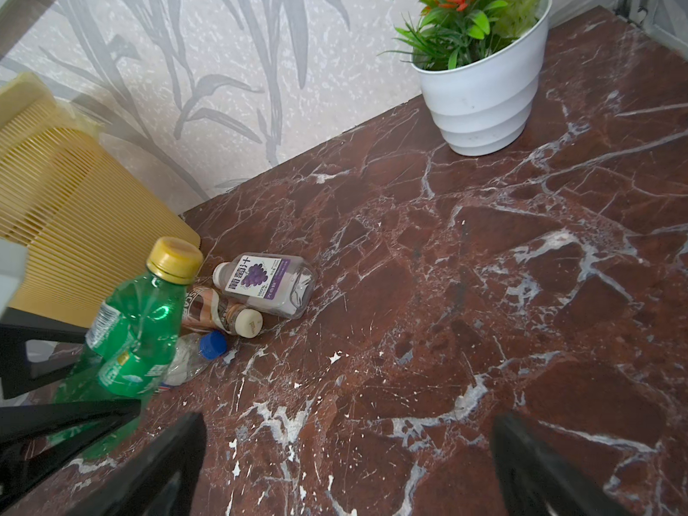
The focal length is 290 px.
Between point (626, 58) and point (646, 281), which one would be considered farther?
point (626, 58)

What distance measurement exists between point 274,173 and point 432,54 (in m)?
0.363

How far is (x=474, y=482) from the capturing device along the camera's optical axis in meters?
0.204

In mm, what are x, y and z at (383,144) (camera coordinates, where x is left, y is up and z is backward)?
(-62, 168, -463)

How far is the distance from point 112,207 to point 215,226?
17.8 cm

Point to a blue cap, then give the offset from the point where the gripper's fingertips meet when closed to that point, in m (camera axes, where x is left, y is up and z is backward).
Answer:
(213, 345), offset (0.162, -0.052, -0.269)

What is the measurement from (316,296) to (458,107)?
252 millimetres

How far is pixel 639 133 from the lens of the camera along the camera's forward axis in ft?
0.924

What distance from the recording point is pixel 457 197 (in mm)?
342

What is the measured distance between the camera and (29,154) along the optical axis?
339 millimetres

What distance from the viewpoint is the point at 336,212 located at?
1.411 feet

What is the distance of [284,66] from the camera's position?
487 mm

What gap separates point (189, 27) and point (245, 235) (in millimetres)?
310

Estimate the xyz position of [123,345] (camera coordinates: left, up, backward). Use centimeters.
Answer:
(14.8, -5.5, -19.4)

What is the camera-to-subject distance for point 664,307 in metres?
0.207

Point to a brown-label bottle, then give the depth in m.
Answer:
[209, 308], 0.373 m

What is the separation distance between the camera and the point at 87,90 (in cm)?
51.9

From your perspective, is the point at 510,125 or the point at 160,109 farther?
the point at 160,109

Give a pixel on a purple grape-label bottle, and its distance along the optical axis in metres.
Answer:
[267,282], 0.356 metres

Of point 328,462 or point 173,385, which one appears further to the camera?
point 173,385
